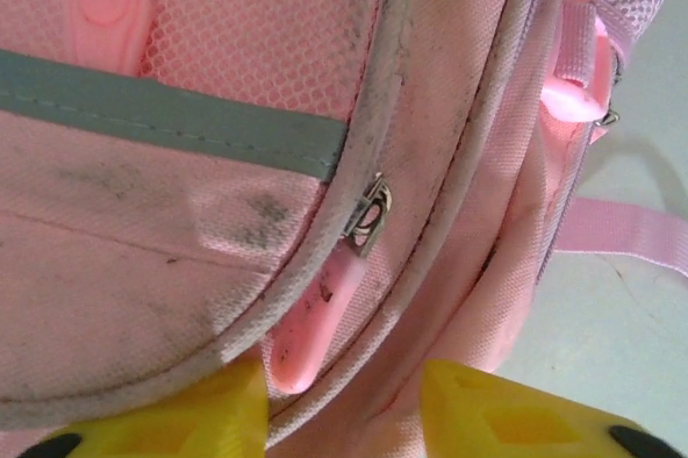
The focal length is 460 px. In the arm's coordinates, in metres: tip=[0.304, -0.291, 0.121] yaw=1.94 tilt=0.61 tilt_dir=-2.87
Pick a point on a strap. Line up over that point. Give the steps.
Strap: at (637, 240)
Going straight down, the gripper lands at: (343, 381)
Offset right in the picture ≈ 0.140 m
Offset up in the picture ≈ 0.037 m
Picture right, in the arm's axes = (cos(yaw), sin(yaw)) = (cos(1.94), sin(1.94)) = (-0.361, 0.933)
Picture up, in the arm's axes = (-sin(yaw), cos(yaw)) = (-0.933, -0.361)
Move = offset right × picture right + offset up × picture up = 0.140 × (-0.361, 0.933) + 0.037 × (-0.933, -0.361) = (-0.085, 0.117) m
Target = tip + move = (0.304, -0.291) + (-0.085, 0.117) = (0.219, -0.174) m
Distance to move = √((-0.085)² + 0.117²) = 0.145 m
Lined up already (within 0.02 m)? 0.145 ≥ 0.02, so no
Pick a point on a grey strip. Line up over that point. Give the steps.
Grey strip: at (136, 109)
Going straight down, the gripper lands at: (343, 381)
Offset right in the picture ≈ -0.035 m
Offset up in the picture ≈ 0.048 m
Picture right, in the arm's axes = (cos(yaw), sin(yaw)) = (cos(1.94), sin(1.94)) = (-0.361, 0.933)
Picture up, in the arm's axes = (-sin(yaw), cos(yaw)) = (-0.933, -0.361)
Move = offset right × picture right + offset up × picture up = -0.035 × (-0.361, 0.933) + 0.048 × (-0.933, -0.361) = (-0.032, -0.050) m
Target = tip + move = (0.304, -0.291) + (-0.032, -0.050) = (0.272, -0.341) m
Distance to move = √((-0.032)² + (-0.050)²) = 0.059 m
Lined up already (within 0.02 m)? 0.059 ≥ 0.02, so no
